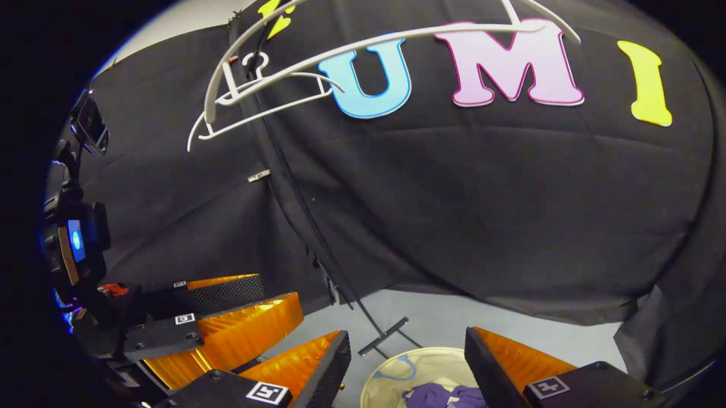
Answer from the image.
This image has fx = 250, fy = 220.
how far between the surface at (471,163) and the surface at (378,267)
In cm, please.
That's roughly 73.1 centimeters.
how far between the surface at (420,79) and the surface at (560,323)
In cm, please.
That's roughly 115.7 centimeters.
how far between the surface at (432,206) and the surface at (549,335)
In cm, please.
That's roughly 79.7 centimeters.
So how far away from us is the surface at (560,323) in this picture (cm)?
63.9 centimeters from the camera.
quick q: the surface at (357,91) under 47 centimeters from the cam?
No
